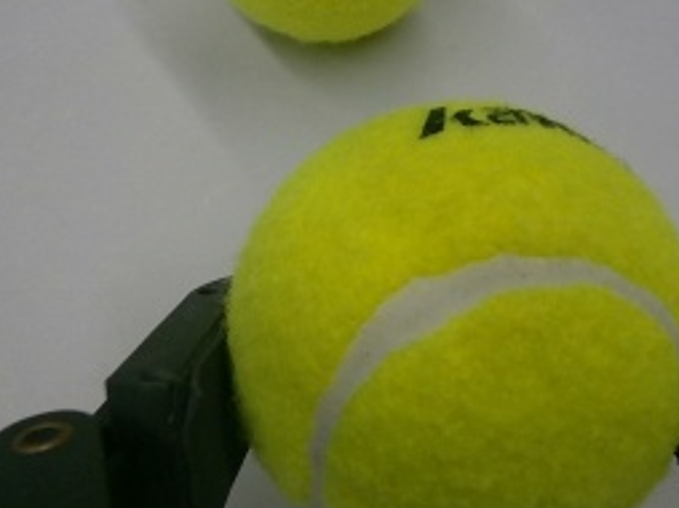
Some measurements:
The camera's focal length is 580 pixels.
How far should the jaws open to grab the tennis ball near <466, 319>? Tell me briefly.
The tennis ball near <466, 319>: about 5.5 cm.

Work out how far the tennis ball near <466, 319> is from the camera's viewpoint. Tell me briefly.
Roughly 5.6 cm from the viewpoint.

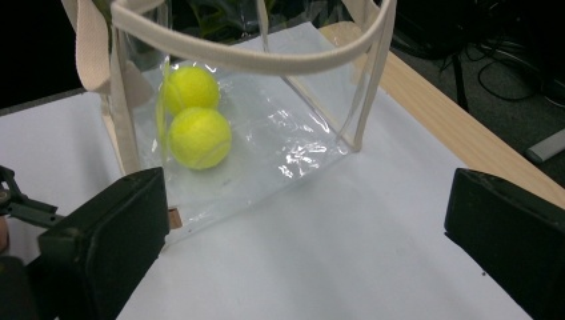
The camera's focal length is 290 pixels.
Work out how far the bag near <291, 56> is from the camera's viewpoint. Tell me briefly.
Roughly 12.2 cm from the viewpoint.

